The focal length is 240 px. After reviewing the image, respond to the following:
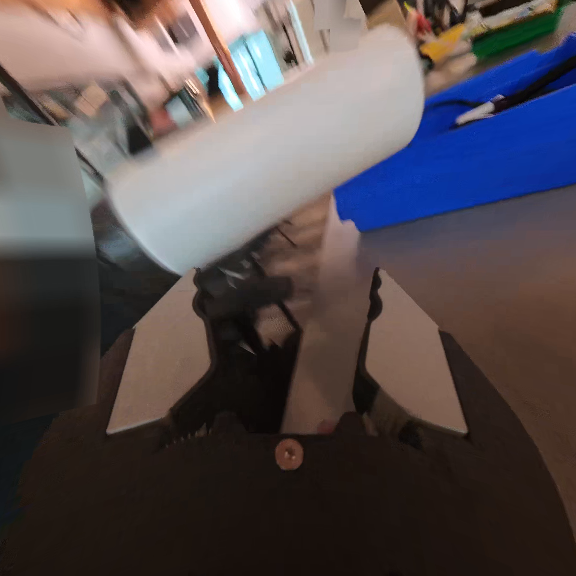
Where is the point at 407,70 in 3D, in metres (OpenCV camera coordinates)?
(0.066, -0.120, 0.134)

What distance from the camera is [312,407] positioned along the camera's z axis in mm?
219

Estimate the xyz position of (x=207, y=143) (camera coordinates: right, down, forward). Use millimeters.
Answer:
(-42, -76, 128)

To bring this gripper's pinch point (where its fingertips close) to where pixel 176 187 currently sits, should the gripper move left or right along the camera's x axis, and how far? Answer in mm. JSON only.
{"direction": "left", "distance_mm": 58}

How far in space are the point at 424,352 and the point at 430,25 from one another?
2.481 metres

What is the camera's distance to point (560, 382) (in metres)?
0.154

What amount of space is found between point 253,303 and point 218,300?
91mm

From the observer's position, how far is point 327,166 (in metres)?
0.146

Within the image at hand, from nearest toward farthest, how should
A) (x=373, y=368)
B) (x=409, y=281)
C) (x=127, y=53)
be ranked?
1. (x=373, y=368)
2. (x=409, y=281)
3. (x=127, y=53)

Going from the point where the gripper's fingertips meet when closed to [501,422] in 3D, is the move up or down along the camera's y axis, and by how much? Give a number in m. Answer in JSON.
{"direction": "down", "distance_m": 0.048}

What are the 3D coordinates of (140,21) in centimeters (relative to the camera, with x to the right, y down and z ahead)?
(-235.4, -425.8, 386.5)

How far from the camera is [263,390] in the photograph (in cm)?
35.4

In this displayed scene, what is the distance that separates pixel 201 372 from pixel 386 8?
6.556 ft

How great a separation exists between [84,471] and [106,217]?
14.20 inches

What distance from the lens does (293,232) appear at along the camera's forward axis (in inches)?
94.58

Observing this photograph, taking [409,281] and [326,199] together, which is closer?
[409,281]

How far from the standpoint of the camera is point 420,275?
27.2 centimetres

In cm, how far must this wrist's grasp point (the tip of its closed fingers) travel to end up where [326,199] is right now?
227.5

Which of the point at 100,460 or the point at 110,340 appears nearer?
the point at 100,460

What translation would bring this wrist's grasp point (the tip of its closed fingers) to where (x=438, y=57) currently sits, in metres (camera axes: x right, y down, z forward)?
(0.726, -1.095, 1.011)

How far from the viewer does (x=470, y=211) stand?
0.308 metres

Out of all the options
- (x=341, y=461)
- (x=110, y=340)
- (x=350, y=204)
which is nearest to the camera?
(x=341, y=461)

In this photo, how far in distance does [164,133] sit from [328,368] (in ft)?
0.754

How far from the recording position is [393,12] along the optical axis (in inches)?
49.48

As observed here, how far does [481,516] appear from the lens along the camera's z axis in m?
0.042

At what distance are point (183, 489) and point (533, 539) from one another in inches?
2.47
